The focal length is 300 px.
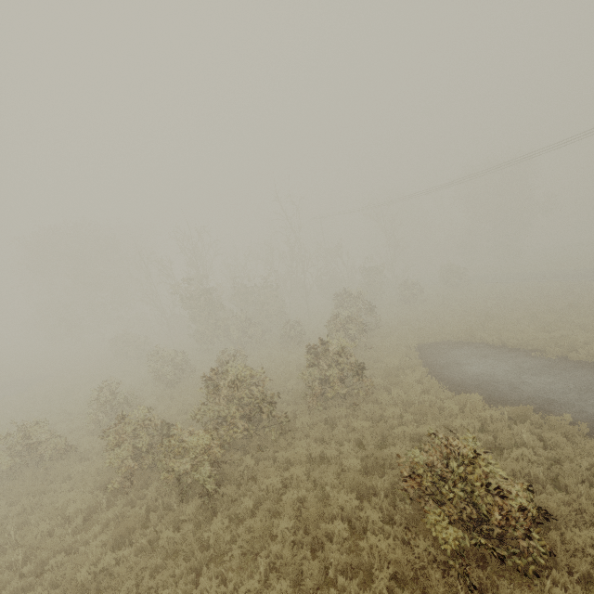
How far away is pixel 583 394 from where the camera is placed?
34.5 feet

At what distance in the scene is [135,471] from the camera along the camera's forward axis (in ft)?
30.3

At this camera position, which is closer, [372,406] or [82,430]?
[372,406]

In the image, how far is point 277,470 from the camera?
29.9 feet

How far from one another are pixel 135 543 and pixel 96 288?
30.9 metres

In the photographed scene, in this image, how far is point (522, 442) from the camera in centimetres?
841

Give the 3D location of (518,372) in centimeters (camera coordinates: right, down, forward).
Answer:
(960, 328, 1288)

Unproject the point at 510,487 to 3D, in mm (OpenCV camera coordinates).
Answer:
(3589, 3213, 5004)

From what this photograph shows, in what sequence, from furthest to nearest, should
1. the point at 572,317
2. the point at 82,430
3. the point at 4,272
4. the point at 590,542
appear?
the point at 4,272
the point at 572,317
the point at 82,430
the point at 590,542

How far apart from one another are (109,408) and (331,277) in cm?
2701

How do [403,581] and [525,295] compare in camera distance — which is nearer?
[403,581]

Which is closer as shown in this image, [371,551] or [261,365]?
[371,551]

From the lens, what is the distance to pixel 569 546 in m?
5.67

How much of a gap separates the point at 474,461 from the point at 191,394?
12977 mm

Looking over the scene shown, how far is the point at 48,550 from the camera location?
7203mm

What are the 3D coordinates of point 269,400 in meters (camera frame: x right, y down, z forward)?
(-1.05, 3.96, 11.36)

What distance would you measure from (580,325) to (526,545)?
15.4 meters

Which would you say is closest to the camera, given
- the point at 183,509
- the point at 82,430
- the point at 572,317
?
the point at 183,509

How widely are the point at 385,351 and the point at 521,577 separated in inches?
502
